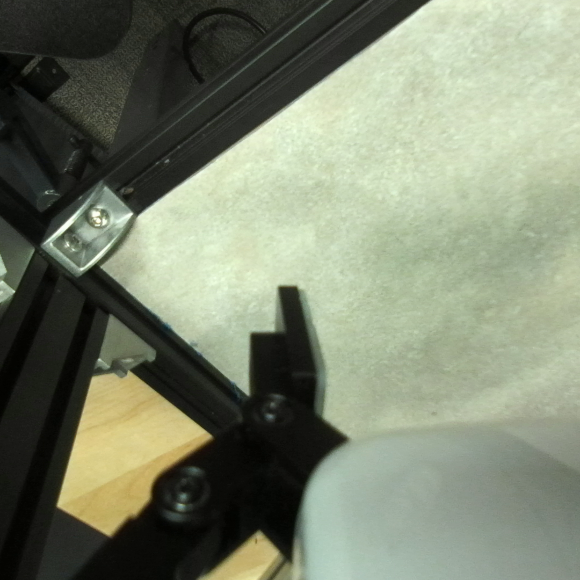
Operator: Give me the depth of the black frame rail at <270, 96>.
Robot: Approximately 20.2 cm.
Operator: In the real world, how wide is the metal corner bracket at <88, 228>?
Robot: Approximately 2.0 cm.
Operator: What's the camera depth reading for the metal corner bracket at <88, 228>?
Robot: Approximately 22.6 cm.
Operator: I'd like the real length of the metal corner bracket at <88, 228>, please.
Robot: Approximately 3.5 cm.
